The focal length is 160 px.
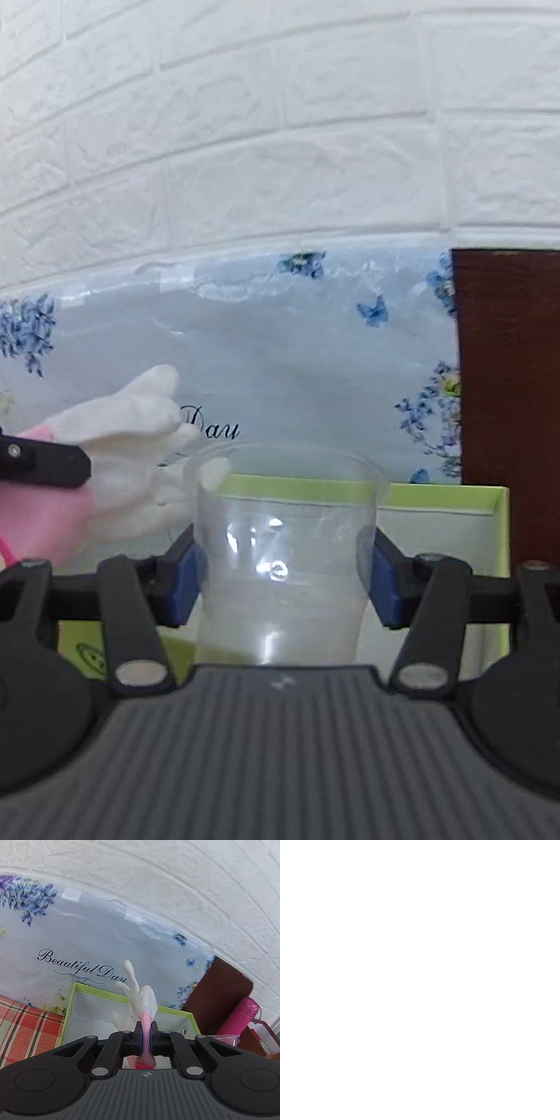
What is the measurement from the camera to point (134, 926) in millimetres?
251

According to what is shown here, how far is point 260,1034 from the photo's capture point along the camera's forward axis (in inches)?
22.28

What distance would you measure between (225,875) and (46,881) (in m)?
0.32

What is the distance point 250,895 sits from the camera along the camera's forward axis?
0.26 m

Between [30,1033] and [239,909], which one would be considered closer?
[30,1033]

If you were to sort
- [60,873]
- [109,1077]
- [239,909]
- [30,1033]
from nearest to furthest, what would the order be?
[109,1077]
[60,873]
[30,1033]
[239,909]

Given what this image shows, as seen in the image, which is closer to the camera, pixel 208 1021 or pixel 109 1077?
pixel 109 1077

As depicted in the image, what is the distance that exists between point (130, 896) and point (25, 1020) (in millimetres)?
311

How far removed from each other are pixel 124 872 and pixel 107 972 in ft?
0.59

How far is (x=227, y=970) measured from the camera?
0.34 m

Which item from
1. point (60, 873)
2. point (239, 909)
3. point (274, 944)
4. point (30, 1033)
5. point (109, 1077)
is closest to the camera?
point (109, 1077)

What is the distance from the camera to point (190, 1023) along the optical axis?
36.5 centimetres

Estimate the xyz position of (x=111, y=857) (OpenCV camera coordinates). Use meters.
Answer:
(-0.049, -0.197, 0.199)

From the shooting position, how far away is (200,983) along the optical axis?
0.34 meters

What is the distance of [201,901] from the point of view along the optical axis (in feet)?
0.86

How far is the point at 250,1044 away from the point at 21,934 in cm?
64.7

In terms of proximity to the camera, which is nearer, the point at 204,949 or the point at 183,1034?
the point at 204,949

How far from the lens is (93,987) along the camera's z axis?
0.30 m

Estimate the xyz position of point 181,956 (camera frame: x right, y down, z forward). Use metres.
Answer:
(0.078, -0.045, 0.294)

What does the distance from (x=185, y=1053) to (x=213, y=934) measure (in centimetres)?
29.7

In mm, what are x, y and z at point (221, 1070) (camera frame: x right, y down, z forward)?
(34, 39, 54)

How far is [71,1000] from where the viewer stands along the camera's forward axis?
0.26 m

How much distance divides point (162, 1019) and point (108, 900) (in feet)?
0.92
